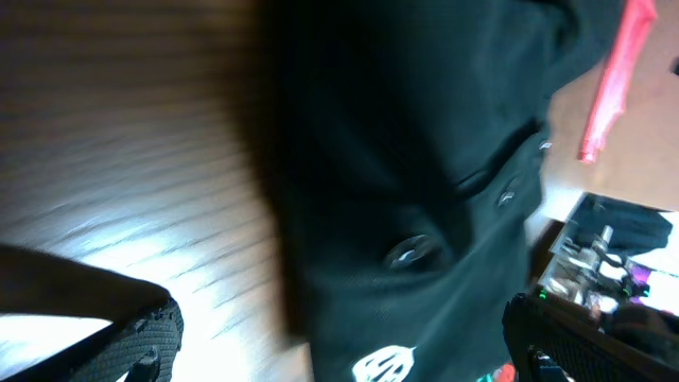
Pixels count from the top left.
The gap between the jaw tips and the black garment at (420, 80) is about 6.5 cm.
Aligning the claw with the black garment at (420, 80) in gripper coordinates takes 2.0 cm right and 6.0 cm up.
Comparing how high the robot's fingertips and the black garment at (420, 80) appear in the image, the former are lower.
